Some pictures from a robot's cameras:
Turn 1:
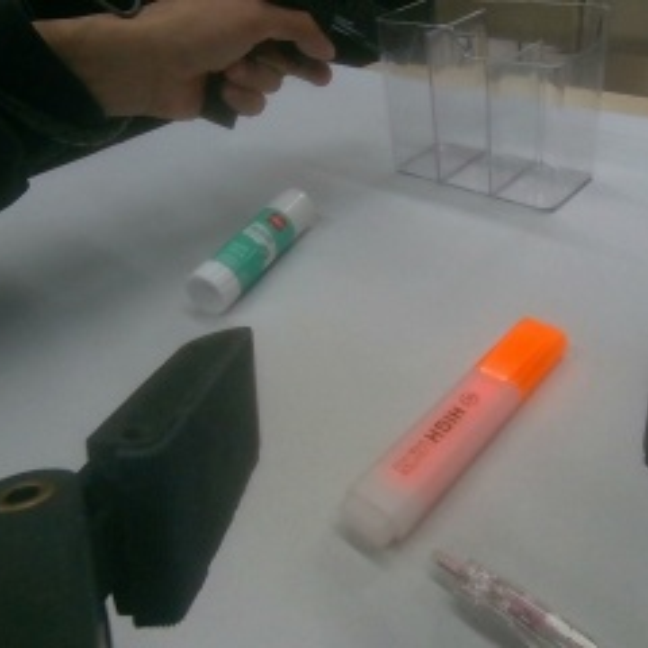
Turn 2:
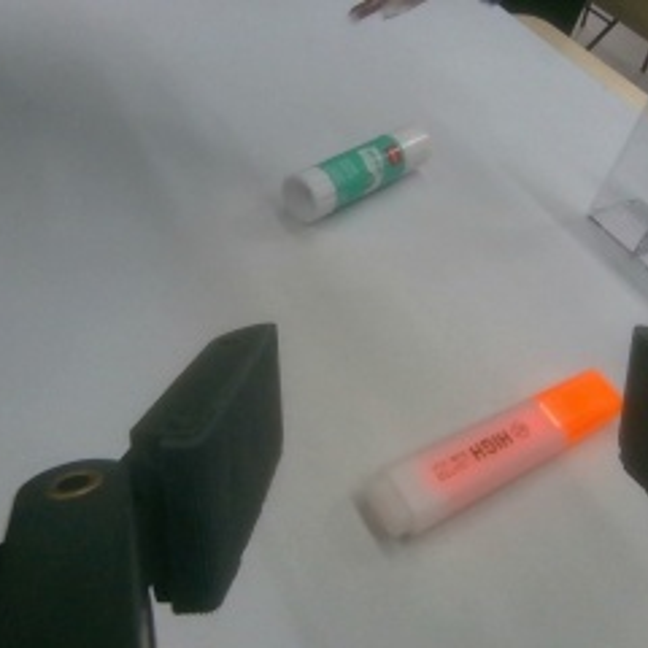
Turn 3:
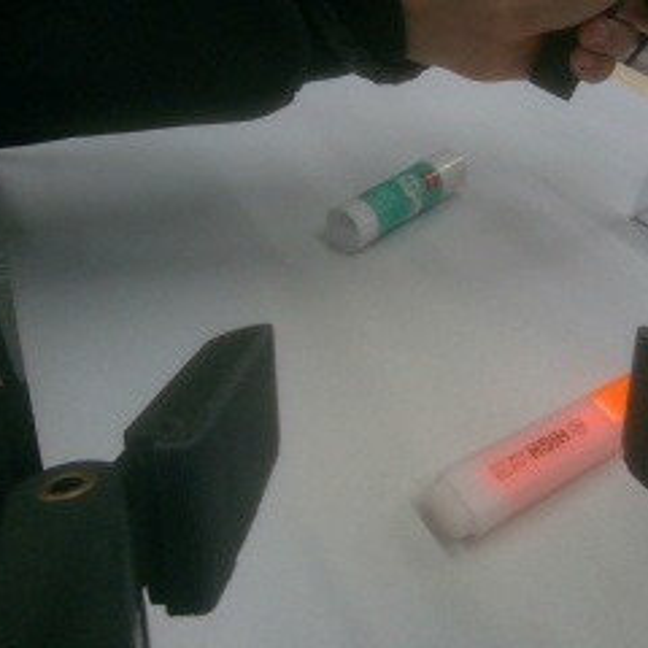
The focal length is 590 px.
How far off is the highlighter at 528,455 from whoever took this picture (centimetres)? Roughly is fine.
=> about 21 centimeters
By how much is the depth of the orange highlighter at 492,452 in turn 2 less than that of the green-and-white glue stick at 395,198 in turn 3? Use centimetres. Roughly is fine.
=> 10 centimeters
